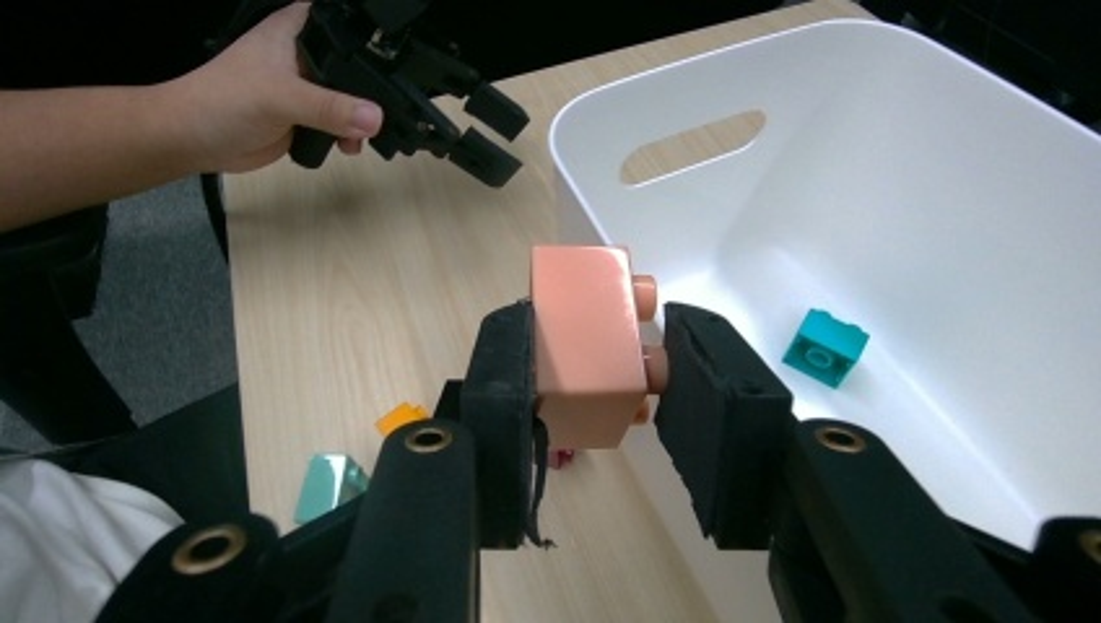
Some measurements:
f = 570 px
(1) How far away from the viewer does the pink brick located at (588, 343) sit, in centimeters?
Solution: 9.9 cm.
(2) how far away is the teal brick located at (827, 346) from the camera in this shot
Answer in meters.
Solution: 0.284 m.
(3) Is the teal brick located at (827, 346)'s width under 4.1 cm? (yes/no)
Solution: Yes.
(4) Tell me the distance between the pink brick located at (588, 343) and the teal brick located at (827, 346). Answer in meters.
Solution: 0.229 m.
